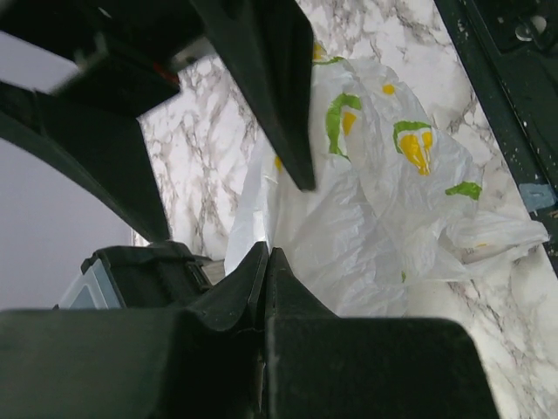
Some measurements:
1. Please compute the straight-line distance between the spot at [439, 58] and the spot at [107, 212]. Give it in cm.
approx. 69.8 centimeters
2. Guess how far the spot at [98, 99] is from the lens. Give it in cm.
approx. 17.8 centimeters
3. the spot at [452, 112] further than 34 centimeters from cam
yes
4. distance the spot at [23, 223] and the spot at [289, 294]
Give it in cm.
approx. 68.9 centimeters
5. Tell me how far into the scene the spot at [317, 391] sits, measured from the camera. Give it in cm.
approx. 3.0 centimeters
6. Depth estimate for the spot at [439, 58], please. Give it in cm.
approx. 46.4 centimeters
